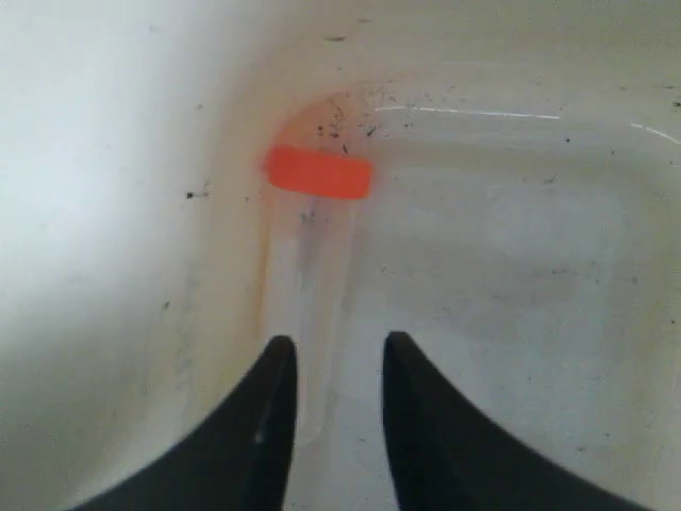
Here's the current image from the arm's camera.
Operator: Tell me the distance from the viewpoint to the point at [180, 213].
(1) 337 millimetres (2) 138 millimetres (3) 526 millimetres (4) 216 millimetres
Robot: 2
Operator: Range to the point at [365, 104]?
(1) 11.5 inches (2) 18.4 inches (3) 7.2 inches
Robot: 3
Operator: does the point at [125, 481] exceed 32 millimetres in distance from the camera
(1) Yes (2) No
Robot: 1
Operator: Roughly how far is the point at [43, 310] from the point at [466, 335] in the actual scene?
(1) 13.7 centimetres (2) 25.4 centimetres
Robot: 1
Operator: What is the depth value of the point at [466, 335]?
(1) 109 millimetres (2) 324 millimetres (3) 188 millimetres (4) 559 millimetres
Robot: 3
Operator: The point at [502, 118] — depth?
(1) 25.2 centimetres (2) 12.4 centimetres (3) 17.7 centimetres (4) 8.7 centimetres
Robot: 3
